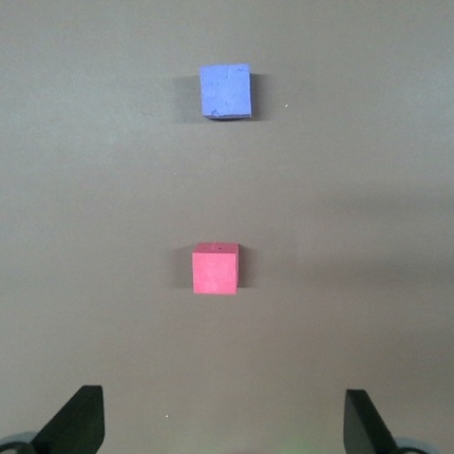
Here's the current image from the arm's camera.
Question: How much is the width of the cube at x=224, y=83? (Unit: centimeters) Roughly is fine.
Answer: 6

